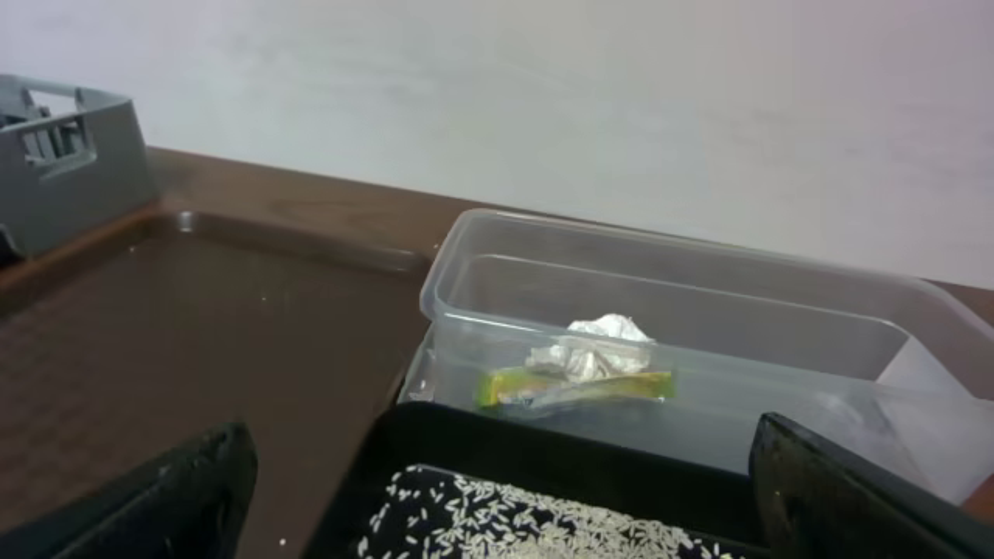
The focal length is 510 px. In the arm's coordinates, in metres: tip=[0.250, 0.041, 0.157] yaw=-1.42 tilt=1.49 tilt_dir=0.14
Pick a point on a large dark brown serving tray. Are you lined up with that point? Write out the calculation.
Large dark brown serving tray: pixel (171, 342)
Going straight down, the gripper lands: below the picture
Offset right in the picture ≈ -0.211 m
Offset up in the picture ≈ 0.213 m
Picture right, in the arm's axes = (cos(yaw), sin(yaw)) = (cos(-1.42), sin(-1.42)) = (0.150, -0.989)
Picture up, in the arm's axes = (-sin(yaw), cos(yaw)) = (0.989, 0.150)
Move = offset right × picture right + offset up × picture up = -0.211 × (0.150, -0.989) + 0.213 × (0.989, 0.150) = (0.179, 0.241) m
Goal = tip + move = (0.250, 0.041) + (0.179, 0.241) = (0.429, 0.282) m
Distance to move = √(0.179² + 0.241²) = 0.300 m
Lined up (within 0.02 m)? 0.300 ≥ 0.02, so no
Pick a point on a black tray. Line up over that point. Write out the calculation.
Black tray: pixel (465, 451)
Going straight down, the gripper lands: below the picture
Offset right in the picture ≈ -0.004 m
Offset up in the picture ≈ 0.122 m
Picture right, in the arm's axes = (cos(yaw), sin(yaw)) = (cos(-1.42), sin(-1.42)) = (0.150, -0.989)
Picture up, in the arm's axes = (-sin(yaw), cos(yaw)) = (0.989, 0.150)
Move = offset right × picture right + offset up × picture up = -0.004 × (0.150, -0.989) + 0.122 × (0.989, 0.150) = (0.120, 0.022) m
Goal = tip + move = (0.250, 0.041) + (0.120, 0.022) = (0.370, 0.063) m
Distance to move = √(0.120² + 0.022²) = 0.122 m
Lined up before the move (within 0.02 m)? 0.122 ≥ 0.02, so no
